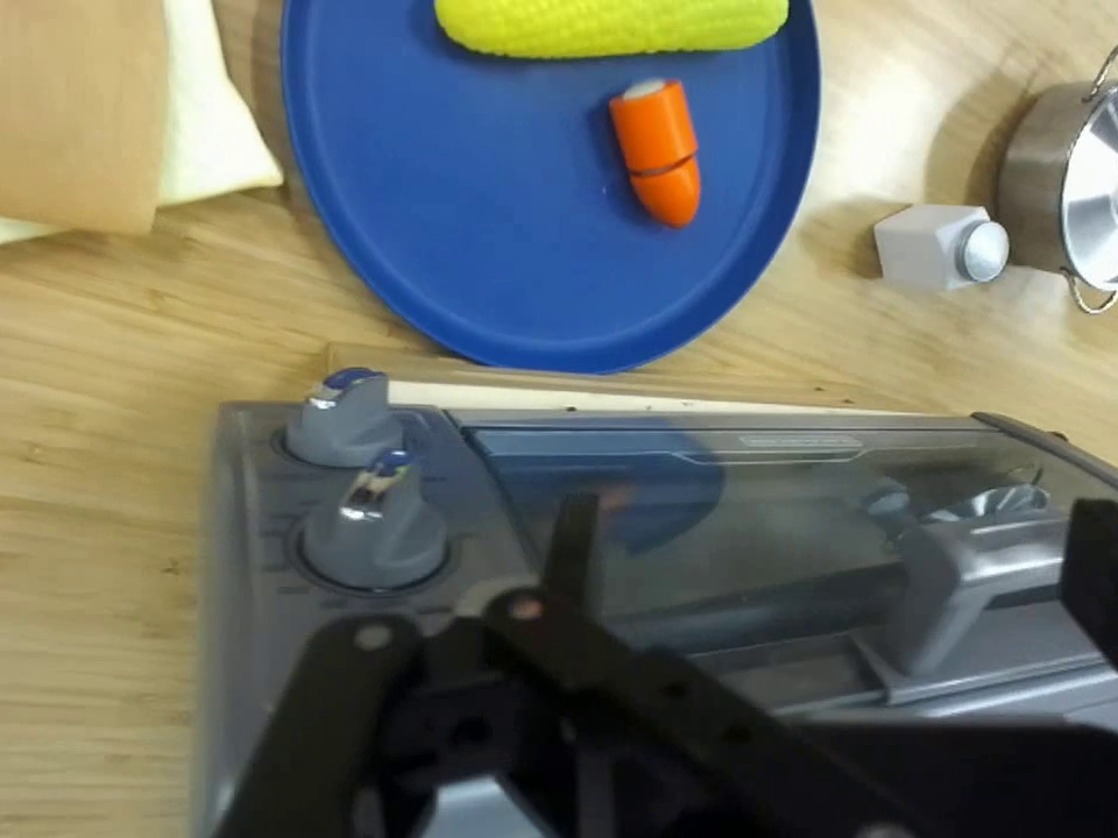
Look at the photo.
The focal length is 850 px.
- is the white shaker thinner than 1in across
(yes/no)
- no
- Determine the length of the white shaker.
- The span of the white shaker along its longest direction is 2.7in.
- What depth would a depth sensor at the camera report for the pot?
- The camera is separated from the pot by 18.7in.
